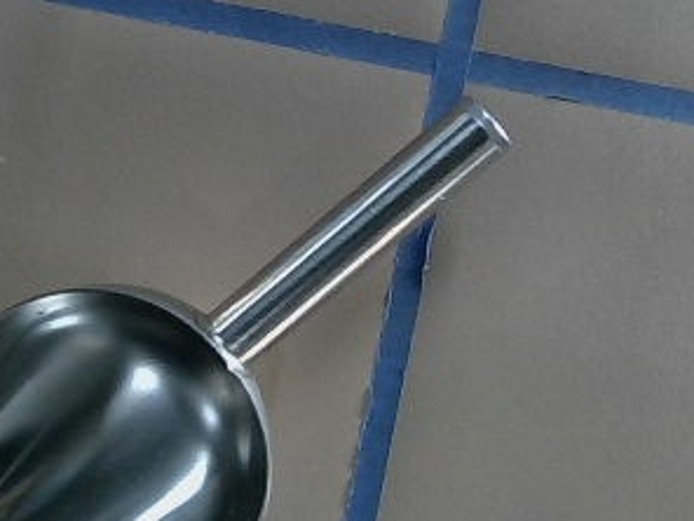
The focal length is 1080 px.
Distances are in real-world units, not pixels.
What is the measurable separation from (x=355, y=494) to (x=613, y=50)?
0.529ft

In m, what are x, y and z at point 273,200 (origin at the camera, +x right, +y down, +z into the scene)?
(-0.023, -0.019, 0.341)

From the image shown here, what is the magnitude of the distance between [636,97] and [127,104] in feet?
0.523

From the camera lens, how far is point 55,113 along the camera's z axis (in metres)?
0.335

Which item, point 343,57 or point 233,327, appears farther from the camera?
point 343,57

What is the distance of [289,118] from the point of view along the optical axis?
34.1 centimetres

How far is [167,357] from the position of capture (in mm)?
308

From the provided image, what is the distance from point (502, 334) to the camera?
1.143 feet

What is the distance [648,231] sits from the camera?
351mm

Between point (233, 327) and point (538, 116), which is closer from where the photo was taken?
point (233, 327)

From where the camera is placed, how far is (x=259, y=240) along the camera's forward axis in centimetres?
34.1

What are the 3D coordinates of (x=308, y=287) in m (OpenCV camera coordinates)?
(-0.011, 0.007, 0.295)

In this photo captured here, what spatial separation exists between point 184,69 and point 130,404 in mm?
106

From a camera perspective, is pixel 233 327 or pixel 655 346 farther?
pixel 655 346

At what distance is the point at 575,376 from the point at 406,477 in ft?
0.204

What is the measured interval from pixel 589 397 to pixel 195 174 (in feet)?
0.469

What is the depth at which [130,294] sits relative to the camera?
294 millimetres

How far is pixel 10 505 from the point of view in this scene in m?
0.317

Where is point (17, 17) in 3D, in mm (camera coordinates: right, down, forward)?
(-103, -76, 333)

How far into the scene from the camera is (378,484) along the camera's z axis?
0.347m

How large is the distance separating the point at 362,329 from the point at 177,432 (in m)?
0.069
